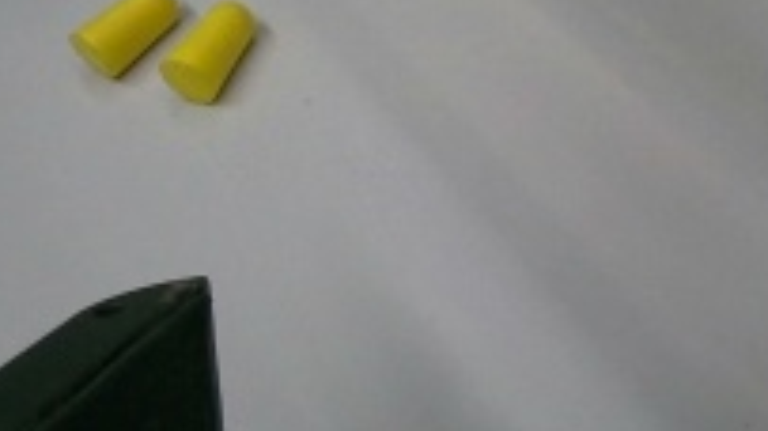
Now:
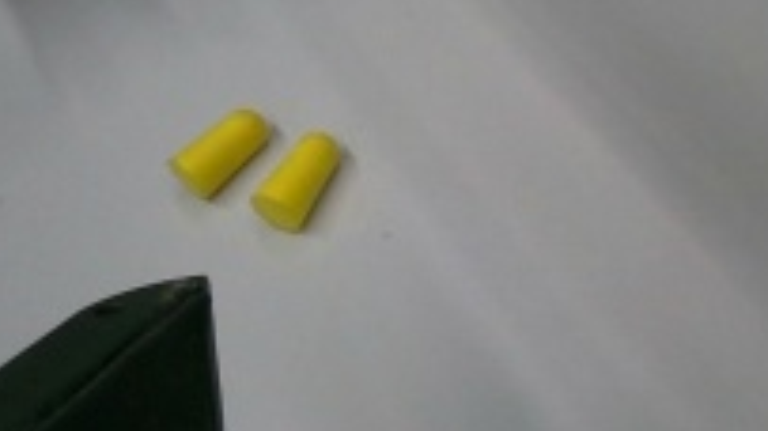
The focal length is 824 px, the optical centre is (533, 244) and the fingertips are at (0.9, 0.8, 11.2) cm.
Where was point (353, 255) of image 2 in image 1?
[272, 125]
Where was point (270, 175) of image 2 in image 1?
[181, 46]
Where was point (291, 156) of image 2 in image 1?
[203, 26]
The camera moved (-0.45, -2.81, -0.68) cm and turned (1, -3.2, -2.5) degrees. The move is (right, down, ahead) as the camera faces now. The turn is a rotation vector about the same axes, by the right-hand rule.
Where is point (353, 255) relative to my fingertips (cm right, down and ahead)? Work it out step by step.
In image 1: (272, 125)
Lens distortion: small
Corrected for the turn = (272, 125) rotated by (-1, 3.2, 2.5) degrees = (327, 131)
Shift in y = 131 - 255 = -124 px
Pixels from centre = 131 - 244 = -113 px
Depth = (focal length * move down - pixels from centre * move ahead) / shift = (824 * (-2.81) - (-113) * (-0.68)) / (-124) = (-2315.44 - 76.84) / (-124) = -2392.28 / (-124) = 19.3 cm
Right of the camera = (x - centre x) * depth / focal length = (353 - 533) * 19.3 / 824 = -4.2 cm
Down from the camera = (y - centre y) * depth / focal length = (255 - 244) * 19.3 / 824 = 0.3 cm
Offset = (right, down, depth) - fingertips = (-4.2, 0.3, 19.3) - (0.9, 0.8, 11.2) = (-5.1, -0.5, 8.1) cm
Between the fingers? no
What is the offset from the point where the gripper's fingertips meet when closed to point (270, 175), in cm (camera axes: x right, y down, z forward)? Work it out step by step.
In image 1: (181, 46)
Lens distortion: small
Corrected for the turn = (181, 46) rotated by (-1, 3.2, 2.5) degrees = (244, 51)
Shift in y = 51 - 175 = -124 px
Pixels from centre = 51 - 244 = -193 px
Depth = (focal length * move down - pixels from centre * move ahead) / shift = (824 * (-2.81) - (-193) * (-0.68)) / (-124) = (-2315.44 - 131.24) / (-124) = -2446.68 / (-124) = 19.7 cm
Right of the camera = (x - centre x) * depth / focal length = (270 - 533) * 19.7 / 824 = -6.3 cm
Down from the camera = (y - centre y) * depth / focal length = (175 - 244) * 19.7 / 824 = -1.6 cm
Offset = (right, down, depth) - fingertips = (-6.3, -1.6, 19.7) - (0.9, 0.8, 11.2) = (-7.2, -2.4, 8.5) cm
Between the fingers? no
